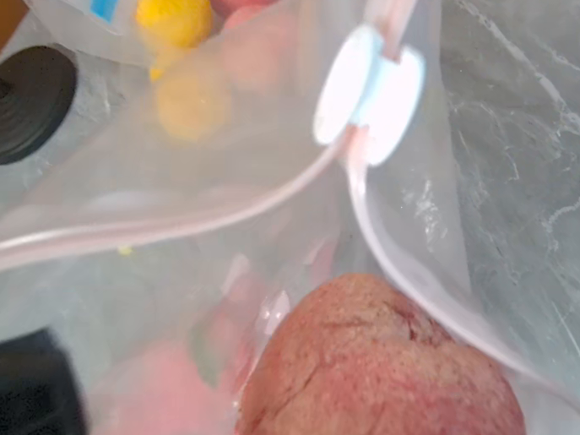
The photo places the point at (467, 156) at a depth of 0.354 metres.
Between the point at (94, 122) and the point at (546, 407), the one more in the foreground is the point at (546, 407).
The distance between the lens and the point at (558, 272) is 0.310 metres.
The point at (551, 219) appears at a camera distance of 0.320 metres.
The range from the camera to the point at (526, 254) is 0.320 metres.
